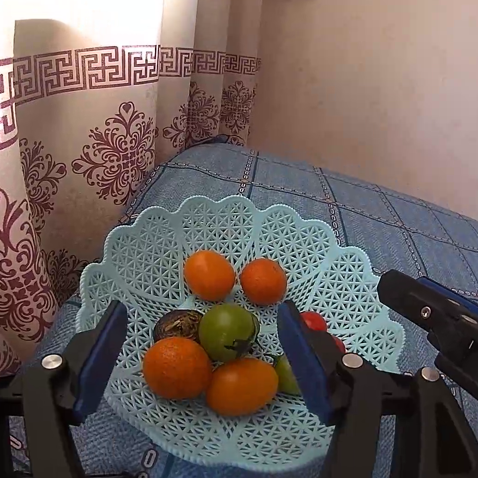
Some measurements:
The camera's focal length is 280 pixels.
Could you tell me the width of the green tomato at (227, 330)? Answer: 31 mm.
What's the range from the camera to the lattice basket at (332, 280)? Answer: 218 mm.
depth from camera for the green tomato at (227, 330) Answer: 146 mm.
From this vantage point, how far off is the orange fruit at (176, 367)? Answer: 134 mm.
